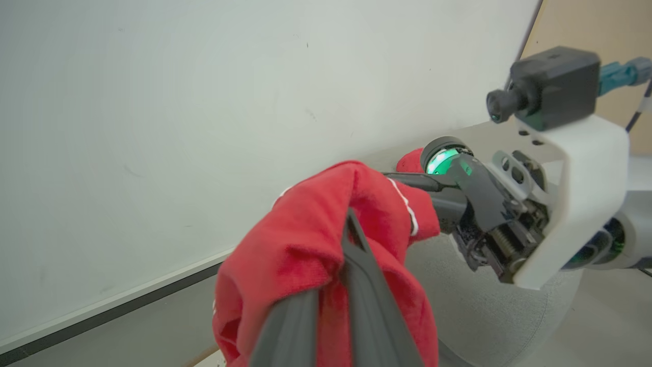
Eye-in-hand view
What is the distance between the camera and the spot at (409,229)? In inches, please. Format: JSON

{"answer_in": 4.8}

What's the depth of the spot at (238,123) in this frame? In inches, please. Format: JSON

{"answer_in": 21.7}

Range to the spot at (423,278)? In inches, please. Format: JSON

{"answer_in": 20.1}

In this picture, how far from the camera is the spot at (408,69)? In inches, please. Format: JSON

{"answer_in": 32.3}

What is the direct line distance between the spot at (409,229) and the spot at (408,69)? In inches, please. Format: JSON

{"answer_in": 33.8}

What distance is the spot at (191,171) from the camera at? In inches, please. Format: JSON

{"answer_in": 21.1}

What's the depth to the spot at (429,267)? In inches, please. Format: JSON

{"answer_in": 19.7}

